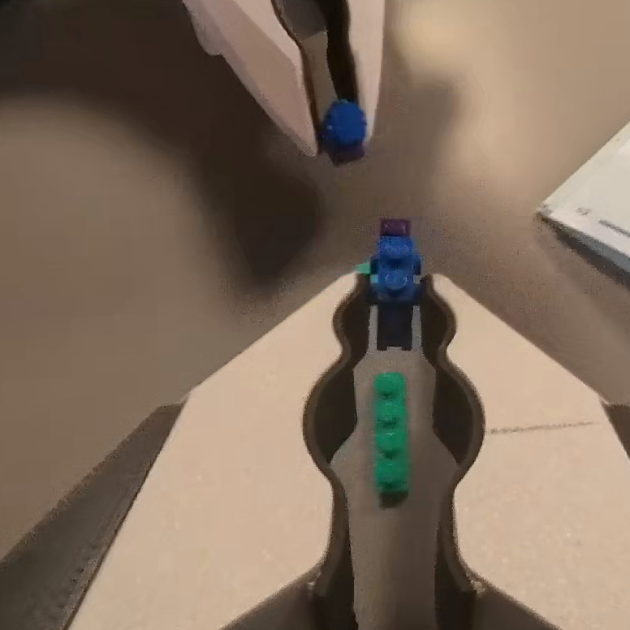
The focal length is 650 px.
- the blue-purple assembly at column 396, row 264 z distance from camera: 0.144 metres.
- the point at column 573, row 229/the point at column 242, row 209 closer to camera: The point at column 573, row 229.
- depth at the point at column 196, row 347: 0.204 metres.
- the point at column 470, row 11 distance to camera: 0.235 metres.
- range the point at column 573, row 229 to the blue-purple assembly at column 396, row 264: 0.060 metres.
- which nearer the point at column 144, row 329 vs the point at column 162, row 477: The point at column 162, row 477.
- real distance the point at column 196, row 347 to the point at column 470, row 11: 0.154 metres.
- the point at column 442, row 232 depth estimate: 0.193 metres.
